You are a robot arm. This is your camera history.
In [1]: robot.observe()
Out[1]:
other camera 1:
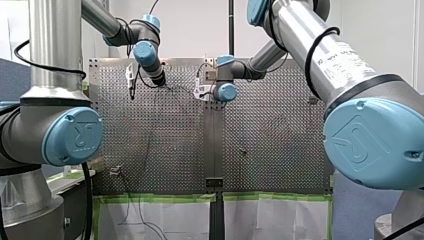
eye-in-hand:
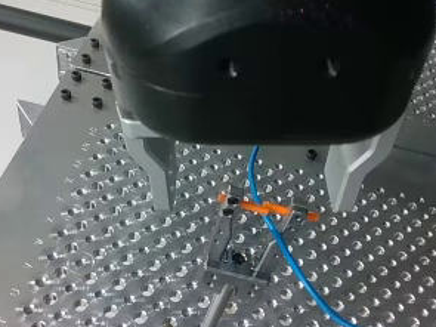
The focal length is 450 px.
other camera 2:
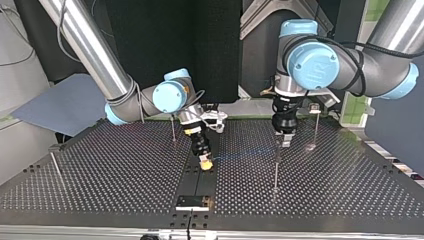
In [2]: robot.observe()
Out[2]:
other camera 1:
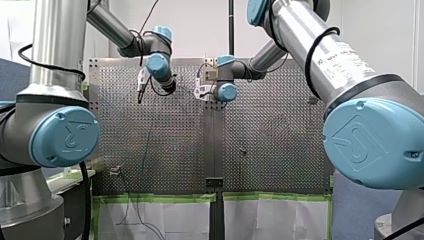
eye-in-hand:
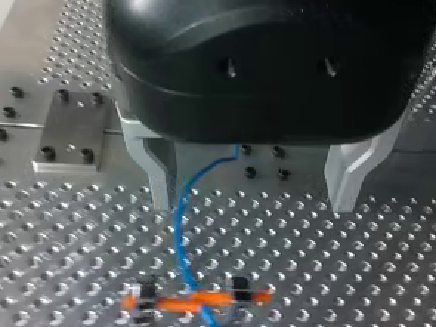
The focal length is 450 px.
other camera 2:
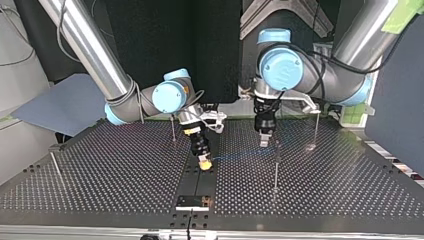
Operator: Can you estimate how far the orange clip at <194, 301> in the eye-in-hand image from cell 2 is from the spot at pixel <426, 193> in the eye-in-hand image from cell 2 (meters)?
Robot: 0.356 meters
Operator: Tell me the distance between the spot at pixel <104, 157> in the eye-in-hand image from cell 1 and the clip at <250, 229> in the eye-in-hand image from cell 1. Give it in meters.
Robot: 0.139 meters
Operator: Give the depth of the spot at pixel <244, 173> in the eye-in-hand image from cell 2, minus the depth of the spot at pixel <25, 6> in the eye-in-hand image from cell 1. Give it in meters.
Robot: -1.294 meters
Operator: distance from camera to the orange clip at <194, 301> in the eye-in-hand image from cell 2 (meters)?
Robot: 0.121 meters
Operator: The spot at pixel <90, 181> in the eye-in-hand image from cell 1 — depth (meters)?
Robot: 0.367 meters
